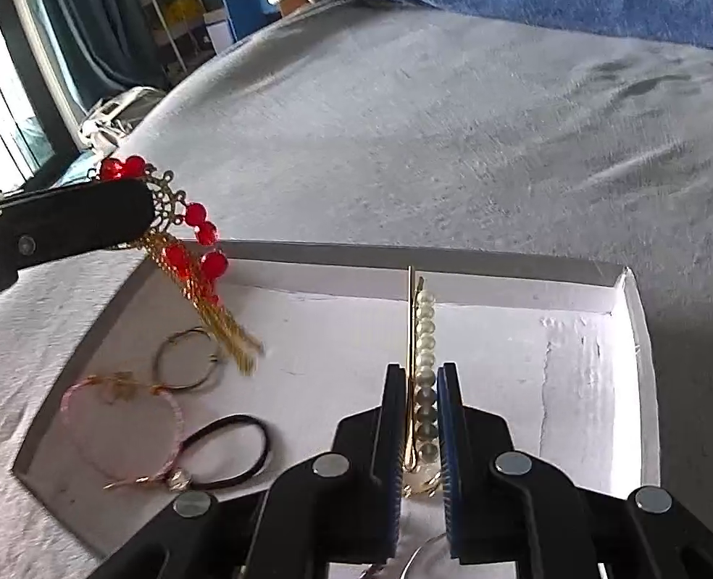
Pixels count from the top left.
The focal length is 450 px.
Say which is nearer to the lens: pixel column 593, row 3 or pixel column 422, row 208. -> pixel column 422, row 208
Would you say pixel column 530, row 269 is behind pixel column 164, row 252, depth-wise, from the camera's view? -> yep
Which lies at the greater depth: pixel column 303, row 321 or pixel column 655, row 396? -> pixel column 303, row 321
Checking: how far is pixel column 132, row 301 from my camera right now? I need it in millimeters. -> about 274 millimetres
